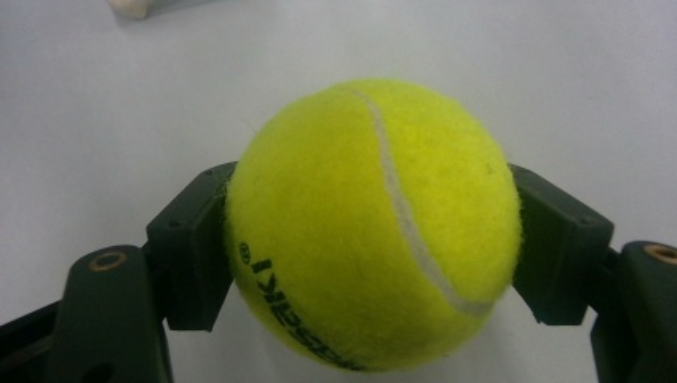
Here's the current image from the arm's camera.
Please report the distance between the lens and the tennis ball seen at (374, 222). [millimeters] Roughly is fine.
60 millimetres
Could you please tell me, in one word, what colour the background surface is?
White
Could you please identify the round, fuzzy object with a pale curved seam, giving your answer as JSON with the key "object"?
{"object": "tennis ball"}
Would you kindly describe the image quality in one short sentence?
The image is slightly soft and grainy, though the main subject is clear.
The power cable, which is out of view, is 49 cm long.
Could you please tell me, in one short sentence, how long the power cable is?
The power cable is 49 cm long.
